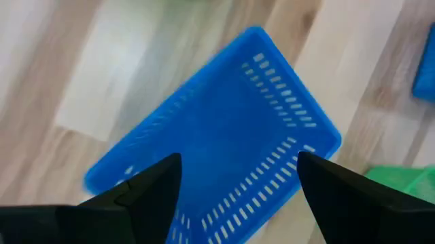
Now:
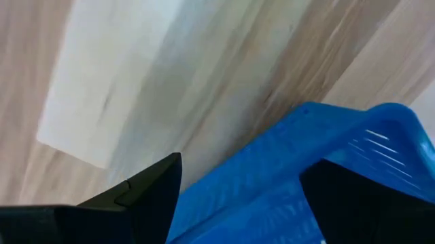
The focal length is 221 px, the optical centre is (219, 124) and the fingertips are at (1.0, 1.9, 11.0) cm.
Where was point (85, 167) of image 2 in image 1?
[90, 143]
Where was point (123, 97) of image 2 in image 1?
[121, 84]
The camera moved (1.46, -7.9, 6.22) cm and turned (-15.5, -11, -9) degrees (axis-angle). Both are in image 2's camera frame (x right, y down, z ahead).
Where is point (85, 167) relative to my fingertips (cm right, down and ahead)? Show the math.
Same point in image 1: (90, 143)
Lens distortion: small
Corrected for the turn = (90, 143) rotated by (15.5, 11, 9) degrees = (143, 68)
Shift in y = 68 - 167 = -99 px
Pixels from centre = 68 - 124 = -56 px
Depth = (focal length * move down - pixels from centre * move ahead) / shift = (221 * (-7.9) - (-56) * 6.22) / (-99) = (-1745.9 - (-348.32)) / (-99) = -1397.58 / (-99) = 14.1 cm
Right of the camera = (x - centre x) * depth / focal length = (85 - 219) * 14.1 / 221 = -8.5 cm
Down from the camera = (y - centre y) * depth / focal length = (167 - 124) * 14.1 / 221 = 2.7 cm
Offset = (right, down, depth) - fingertips = (-8.5, 2.7, 14.1) - (1.0, 1.9, 11.0) = (-9.5, 0.8, 3.1) cm
Between the fingers? no
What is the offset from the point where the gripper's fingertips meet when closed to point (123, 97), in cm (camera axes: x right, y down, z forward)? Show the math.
Same point in image 1: (121, 84)
Lens distortion: small
Corrected for the turn = (121, 84) rotated by (15.5, 11, 9) degrees = (174, 10)
Shift in y = 10 - 97 = -87 px
Pixels from centre = 10 - 124 = -114 px
Depth = (focal length * move down - pixels from centre * move ahead) / shift = (221 * (-7.9) - (-114) * 6.22) / (-87) = (-1745.9 - (-709.08)) / (-87) = -1036.82 / (-87) = 11.9 cm
Right of the camera = (x - centre x) * depth / focal length = (123 - 219) * 11.9 / 221 = -5.2 cm
Down from the camera = (y - centre y) * depth / focal length = (97 - 124) * 11.9 / 221 = -1.5 cm
Offset = (right, down, depth) - fingertips = (-5.2, -1.5, 11.9) - (1.0, 1.9, 11.0) = (-6.2, -3.4, 0.9) cm
Between the fingers? no
